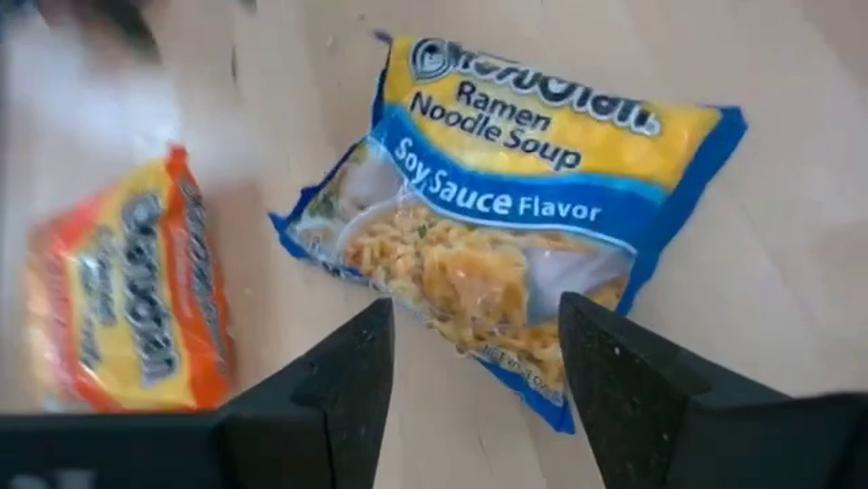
- My fingers vs the packet at (510, 194): how far apart, left to right? (Unit: mm)
- right 14 mm
- how much further forward from the jaw tips to the packet at (510, 194)
1. 115 mm
2. 48 mm
3. 31 mm
4. 74 mm
- 2. 48 mm
- up or down in the cam view to aim at the packet at (510, 194)
1. down
2. up
- 2. up
